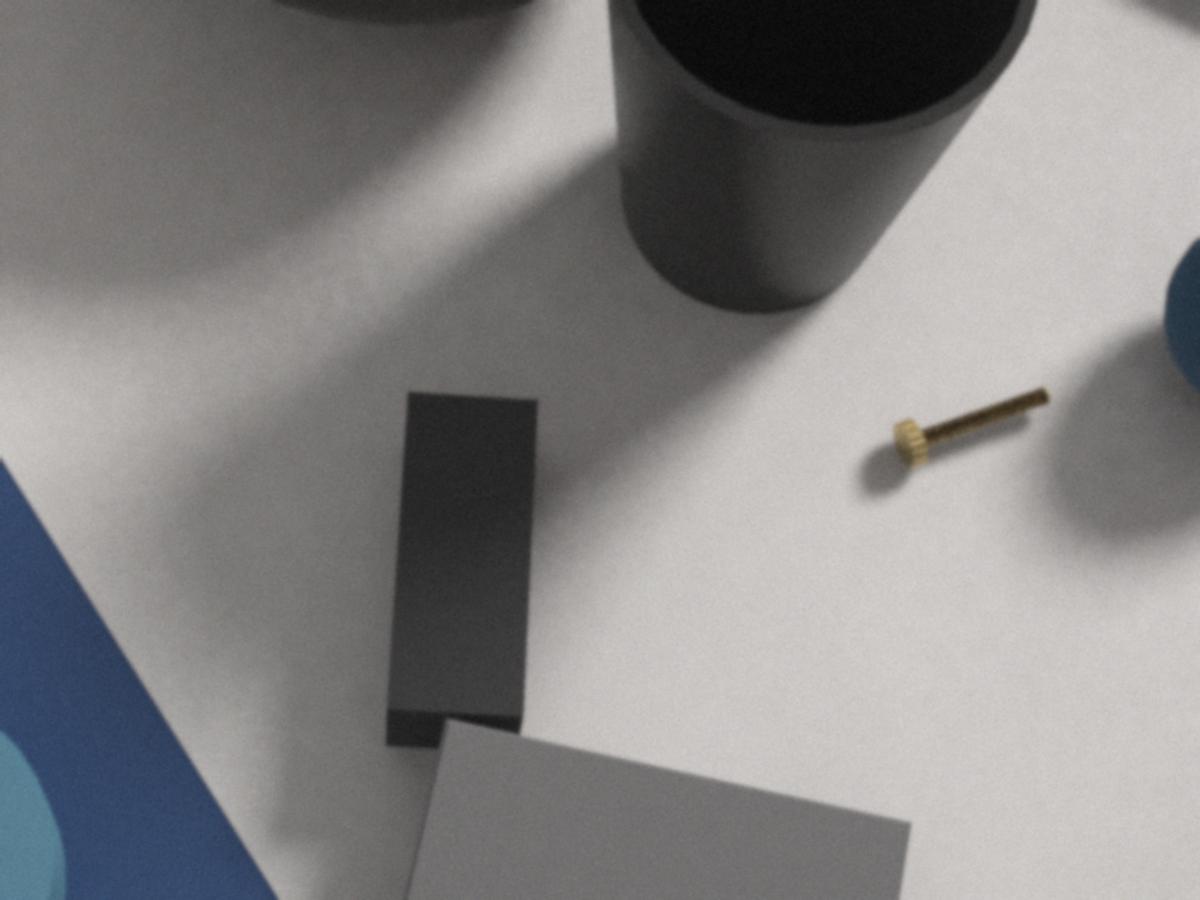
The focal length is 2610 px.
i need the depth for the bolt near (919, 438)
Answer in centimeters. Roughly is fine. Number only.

52

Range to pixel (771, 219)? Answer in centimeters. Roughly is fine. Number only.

49

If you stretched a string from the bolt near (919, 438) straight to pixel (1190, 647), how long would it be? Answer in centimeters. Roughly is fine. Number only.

7

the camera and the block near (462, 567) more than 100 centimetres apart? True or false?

False.

